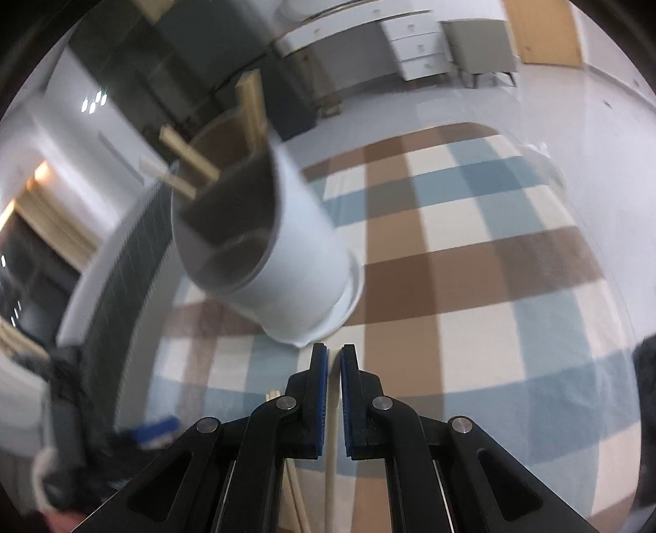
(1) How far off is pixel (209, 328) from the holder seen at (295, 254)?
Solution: 22.7 cm
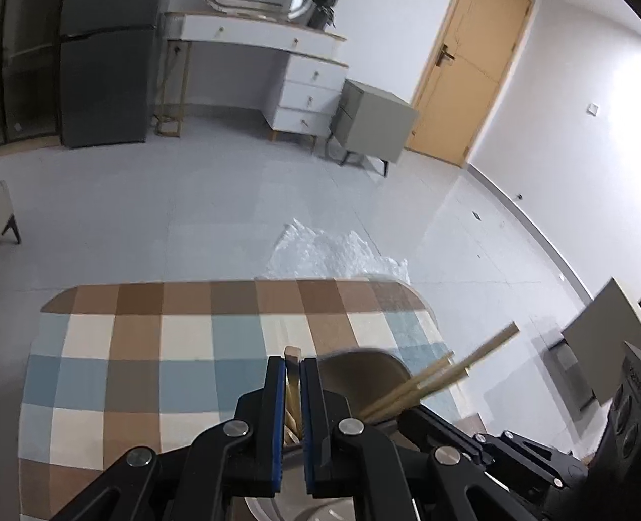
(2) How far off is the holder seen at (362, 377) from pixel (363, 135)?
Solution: 166.8 cm
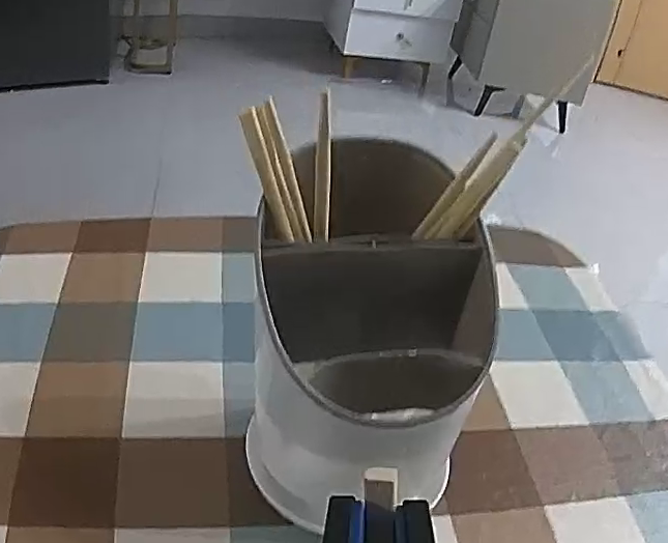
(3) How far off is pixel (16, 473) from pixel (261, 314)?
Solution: 19.1 cm
